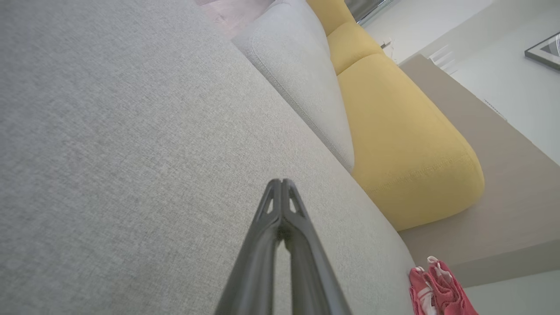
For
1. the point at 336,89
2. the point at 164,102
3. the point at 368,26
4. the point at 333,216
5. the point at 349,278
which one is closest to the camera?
the point at 164,102

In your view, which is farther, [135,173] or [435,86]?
[435,86]

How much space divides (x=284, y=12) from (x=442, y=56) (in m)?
1.345

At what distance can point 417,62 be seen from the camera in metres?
1.516

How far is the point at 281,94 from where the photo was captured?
22.64 inches

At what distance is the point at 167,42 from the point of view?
0.225 metres

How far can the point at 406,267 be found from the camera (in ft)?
1.713

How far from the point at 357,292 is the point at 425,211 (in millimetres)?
625

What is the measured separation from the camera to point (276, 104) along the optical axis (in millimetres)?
369

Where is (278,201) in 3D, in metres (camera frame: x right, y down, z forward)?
(0.000, 0.014, 0.087)

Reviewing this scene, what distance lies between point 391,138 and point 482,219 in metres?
0.421

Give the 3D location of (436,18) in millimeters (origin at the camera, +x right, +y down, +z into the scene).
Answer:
(1321, -1257, 1719)

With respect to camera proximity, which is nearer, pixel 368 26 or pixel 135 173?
pixel 135 173

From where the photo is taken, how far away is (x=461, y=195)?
0.689 meters

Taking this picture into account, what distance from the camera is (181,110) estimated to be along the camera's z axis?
7.68 inches

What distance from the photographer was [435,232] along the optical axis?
79.4cm

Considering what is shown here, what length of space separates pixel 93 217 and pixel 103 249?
0.019 metres

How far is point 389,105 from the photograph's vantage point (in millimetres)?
937

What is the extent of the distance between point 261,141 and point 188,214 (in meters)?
0.137

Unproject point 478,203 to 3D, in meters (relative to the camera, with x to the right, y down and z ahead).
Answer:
(0.731, 0.135, 0.754)

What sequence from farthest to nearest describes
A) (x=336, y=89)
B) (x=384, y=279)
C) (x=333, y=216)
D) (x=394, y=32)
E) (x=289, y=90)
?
(x=394, y=32), (x=336, y=89), (x=289, y=90), (x=384, y=279), (x=333, y=216)

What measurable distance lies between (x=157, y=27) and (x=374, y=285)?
1.477ft

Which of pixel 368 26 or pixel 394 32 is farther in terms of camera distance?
pixel 368 26
